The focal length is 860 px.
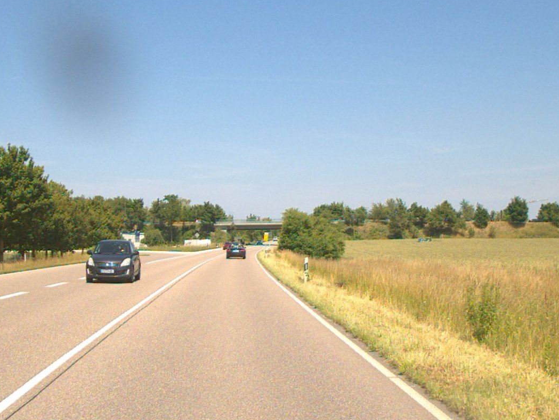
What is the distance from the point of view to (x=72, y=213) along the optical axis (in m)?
77.7

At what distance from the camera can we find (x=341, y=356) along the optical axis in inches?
459

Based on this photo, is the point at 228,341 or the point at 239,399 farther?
the point at 228,341

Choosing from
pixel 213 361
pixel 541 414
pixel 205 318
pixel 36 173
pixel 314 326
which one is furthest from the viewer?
pixel 36 173

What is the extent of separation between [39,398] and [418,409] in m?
3.59

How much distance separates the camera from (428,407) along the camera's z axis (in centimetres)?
814

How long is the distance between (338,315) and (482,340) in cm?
334

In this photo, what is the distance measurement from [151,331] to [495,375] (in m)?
6.80

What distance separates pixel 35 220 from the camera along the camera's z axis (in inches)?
2243

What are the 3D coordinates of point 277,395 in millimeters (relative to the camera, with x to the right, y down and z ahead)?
(-21, 1769, 8583)

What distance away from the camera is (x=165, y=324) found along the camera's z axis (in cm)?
1558

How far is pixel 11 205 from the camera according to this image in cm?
5602

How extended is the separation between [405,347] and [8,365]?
5265mm

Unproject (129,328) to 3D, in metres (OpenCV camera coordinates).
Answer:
(-2.61, 1.95, 14.80)

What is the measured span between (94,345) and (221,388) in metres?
4.04

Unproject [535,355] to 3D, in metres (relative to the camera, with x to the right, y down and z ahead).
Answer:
(3.47, 1.88, 11.83)

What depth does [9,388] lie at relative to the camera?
8.72 meters

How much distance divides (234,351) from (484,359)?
337 cm

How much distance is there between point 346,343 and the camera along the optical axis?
43.2ft

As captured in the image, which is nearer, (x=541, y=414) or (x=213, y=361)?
(x=541, y=414)

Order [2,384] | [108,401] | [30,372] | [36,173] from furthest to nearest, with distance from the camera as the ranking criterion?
[36,173]
[30,372]
[2,384]
[108,401]

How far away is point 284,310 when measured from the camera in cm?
1910

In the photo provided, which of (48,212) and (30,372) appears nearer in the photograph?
(30,372)
